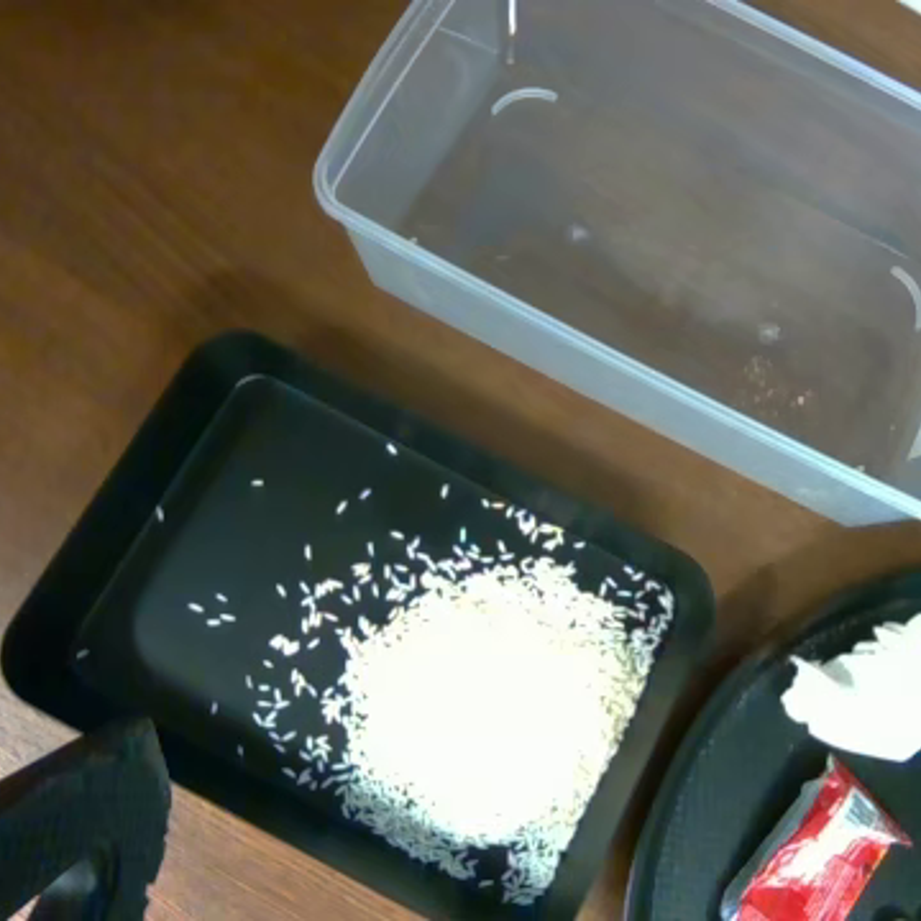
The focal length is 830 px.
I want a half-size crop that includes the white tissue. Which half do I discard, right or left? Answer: left
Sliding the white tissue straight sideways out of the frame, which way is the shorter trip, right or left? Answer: right
